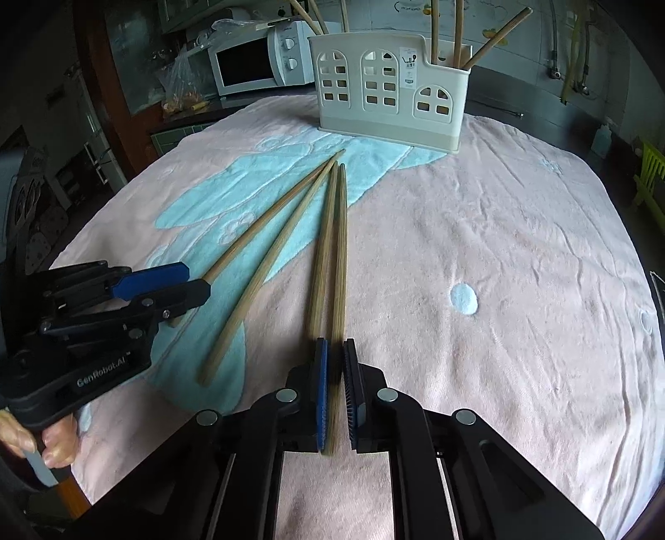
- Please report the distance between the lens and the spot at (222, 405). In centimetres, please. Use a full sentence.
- The distance from the camera to the spot at (222, 405) is 11.5 centimetres.
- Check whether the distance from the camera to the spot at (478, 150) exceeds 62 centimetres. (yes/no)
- No
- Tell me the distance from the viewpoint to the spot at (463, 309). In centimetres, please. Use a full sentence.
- The camera sees the spot at (463, 309) at a depth of 13.5 centimetres.
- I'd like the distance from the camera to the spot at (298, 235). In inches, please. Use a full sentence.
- The z-distance from the camera to the spot at (298, 235) is 7.2 inches.
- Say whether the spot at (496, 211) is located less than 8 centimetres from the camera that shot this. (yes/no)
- No
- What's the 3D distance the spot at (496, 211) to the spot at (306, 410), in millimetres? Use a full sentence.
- Measured in 3D, the distance from the spot at (496, 211) to the spot at (306, 410) is 214 millimetres.
